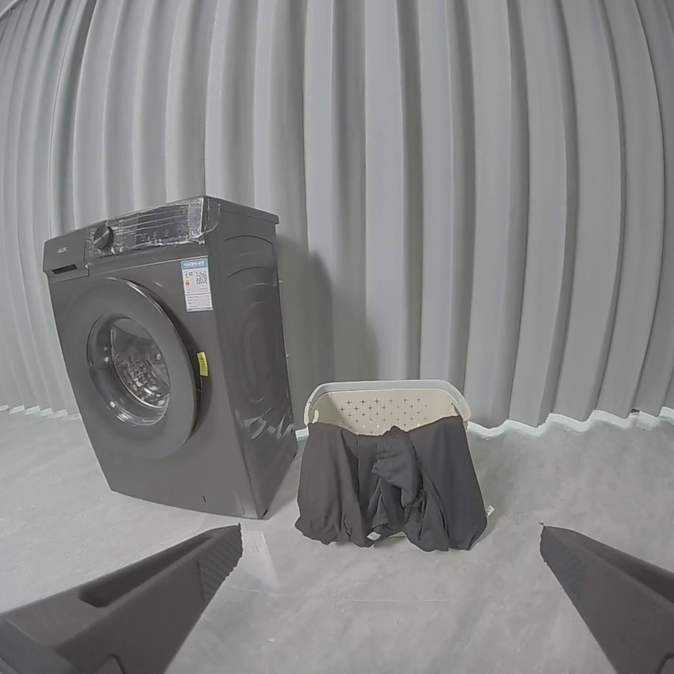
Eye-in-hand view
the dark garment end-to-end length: 40.2 cm
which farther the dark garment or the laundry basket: The laundry basket
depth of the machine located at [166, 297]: 62.5 cm
